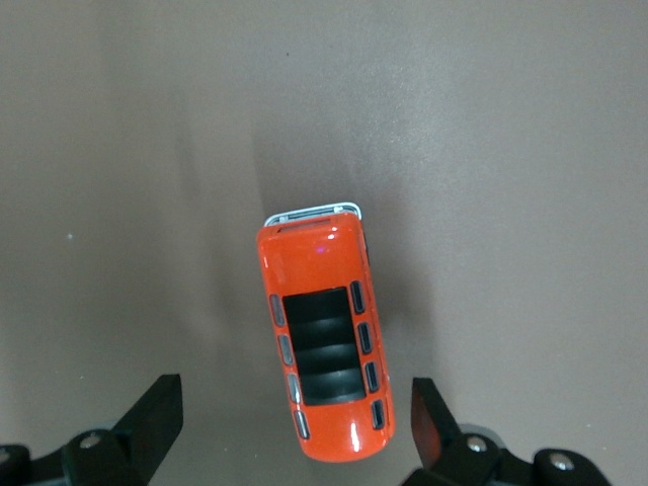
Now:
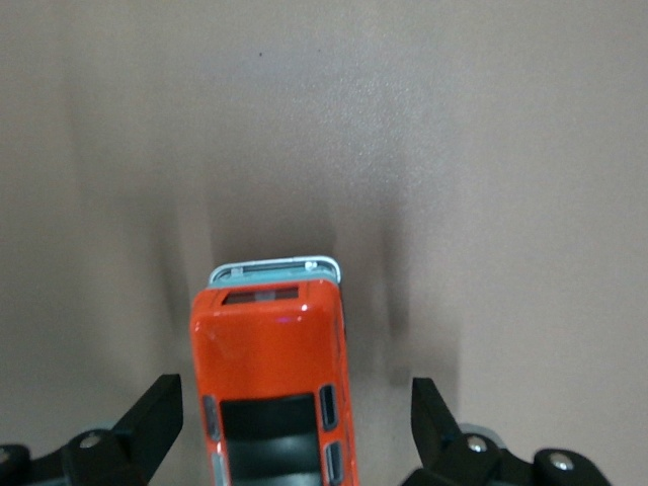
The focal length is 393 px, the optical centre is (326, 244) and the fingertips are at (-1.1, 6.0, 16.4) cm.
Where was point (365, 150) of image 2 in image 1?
[372, 119]
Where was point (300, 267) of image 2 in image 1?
[330, 211]
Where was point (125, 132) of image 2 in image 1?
[192, 123]
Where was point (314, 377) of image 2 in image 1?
[346, 275]
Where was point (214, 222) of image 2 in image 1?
[262, 185]
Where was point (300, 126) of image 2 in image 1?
[321, 105]
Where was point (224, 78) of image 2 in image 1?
[262, 75]
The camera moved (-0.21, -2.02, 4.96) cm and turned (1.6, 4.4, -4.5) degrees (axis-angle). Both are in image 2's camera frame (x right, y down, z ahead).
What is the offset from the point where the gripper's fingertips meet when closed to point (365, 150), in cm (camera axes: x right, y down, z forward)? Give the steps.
Same point in image 1: (372, 119)
Lens distortion: small, but there's too little parallax to triangulate reliably
Depth ≈ 15.7 cm
Right of the camera = (x − centre x) × depth ÷ focal length = (365 − 326) × 15.7 ÷ 393 = 1.6 cm
Down from the camera = (y − centre y) × depth ÷ focal length = (150 − 244) × 15.7 ÷ 393 = -3.8 cm
From the fingertips = (right, down, depth) − fingertips = (1.6, -3.8, 15.7) − (-1.1, 6.0, 16.4) = (2.7, -9.8, -0.7) cm
Between the fingers? no
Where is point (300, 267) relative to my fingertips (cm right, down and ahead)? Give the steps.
Same point in image 1: (330, 211)
Lens distortion: small
Without the rotation = (330, 211) rotated by (-1.6, -4.4, 4.5) degrees = (302, 221)
Parallax in y = 221 − 267 = -46 px
Pixels from centre = 221 − 244 = -23 px
Depth = (focal length × move down − pixels from centre × move ahead) ÷ parallax = (393 × (-2.02) − (-23) × 4.96) ÷ (-46) = (-793.86 − (-114.08)) ÷ (-46) = -679.78 ÷ (-46) = 14.8 cm
Right of the camera = (x − centre x) × depth ÷ focal length = (300 − 326) × 14.8 ÷ 393 = -1.0 cm
Down from the camera = (y − centre y) × depth ÷ focal length = (267 − 244) × 14.8 ÷ 393 = 0.9 cm
From the fingertips = (right, down, depth) − fingertips = (-1.0, 0.9, 14.8) − (-1.1, 6.0, 16.4) = (0.1, -5.1, -1.6) cm
Between the fingers? no
